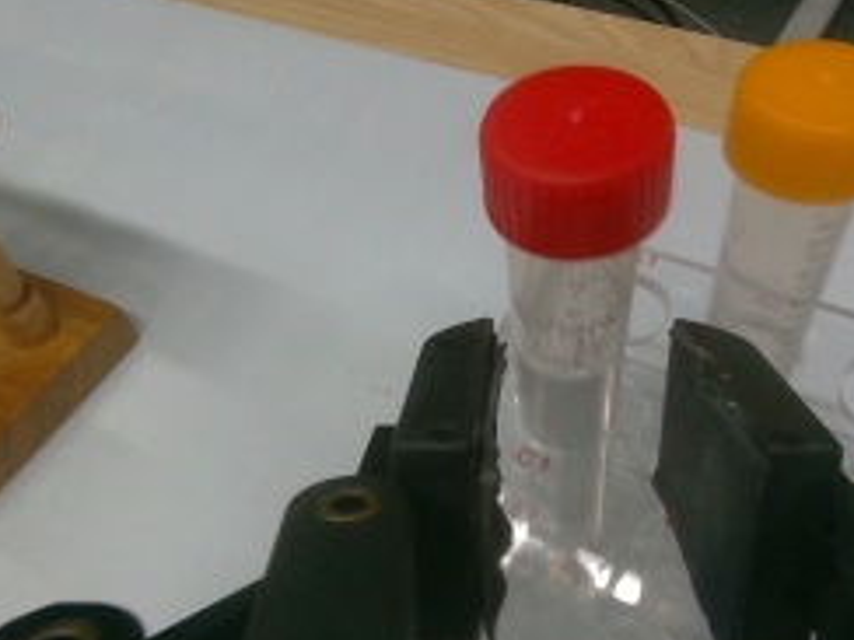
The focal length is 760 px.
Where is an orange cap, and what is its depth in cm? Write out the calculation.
Position in the image: (824, 96)
Opposite edges: (797, 202), (837, 42)
Apparent span = √((837 - 797)² + (202 - 42)²) = 165 px
True span ≈ 2.0 cm
Depth = focal length × true span / apparent span = 760 × 2.0 / 165 = 9.2 cm
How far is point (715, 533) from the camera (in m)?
0.083
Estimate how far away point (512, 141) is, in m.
0.079
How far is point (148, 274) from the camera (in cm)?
24.8
